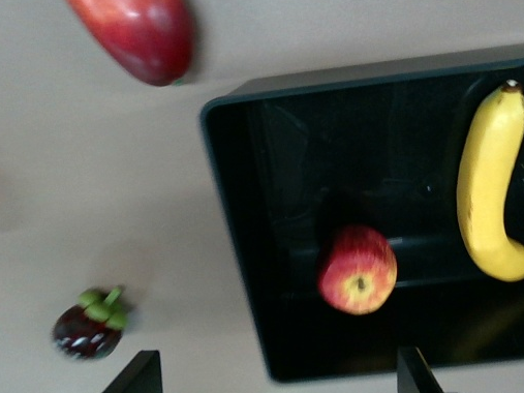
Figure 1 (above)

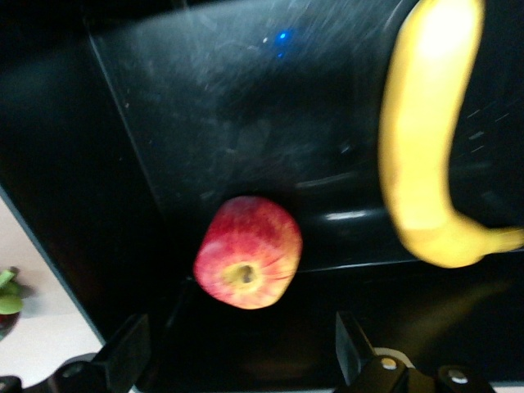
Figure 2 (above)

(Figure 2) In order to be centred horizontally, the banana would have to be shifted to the left.
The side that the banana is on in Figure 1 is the right.
